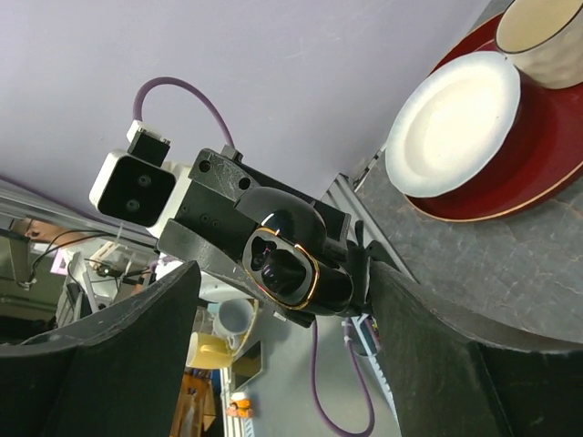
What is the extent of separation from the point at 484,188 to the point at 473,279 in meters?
0.112

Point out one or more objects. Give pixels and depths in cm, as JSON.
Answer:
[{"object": "case", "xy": [332, 287], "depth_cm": 13.1}]

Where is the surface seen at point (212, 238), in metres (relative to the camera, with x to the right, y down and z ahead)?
(-0.049, 0.013, 0.226)

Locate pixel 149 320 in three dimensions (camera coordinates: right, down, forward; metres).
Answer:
(-0.037, 0.027, 0.094)

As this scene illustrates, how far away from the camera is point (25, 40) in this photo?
0.506 m

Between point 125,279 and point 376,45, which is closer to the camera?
point 376,45

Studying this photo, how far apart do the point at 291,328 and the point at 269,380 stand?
0.119m

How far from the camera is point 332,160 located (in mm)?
730

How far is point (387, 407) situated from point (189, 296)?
0.426 meters

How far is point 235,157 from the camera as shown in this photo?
0.766 feet

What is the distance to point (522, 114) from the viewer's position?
0.421 meters

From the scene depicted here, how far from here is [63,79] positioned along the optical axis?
54.5 centimetres

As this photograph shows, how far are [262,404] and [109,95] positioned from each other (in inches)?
24.94

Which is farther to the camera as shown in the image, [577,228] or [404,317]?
[577,228]

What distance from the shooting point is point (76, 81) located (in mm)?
550

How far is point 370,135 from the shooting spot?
714mm

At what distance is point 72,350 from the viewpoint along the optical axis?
0.203 ft

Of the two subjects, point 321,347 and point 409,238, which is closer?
point 409,238
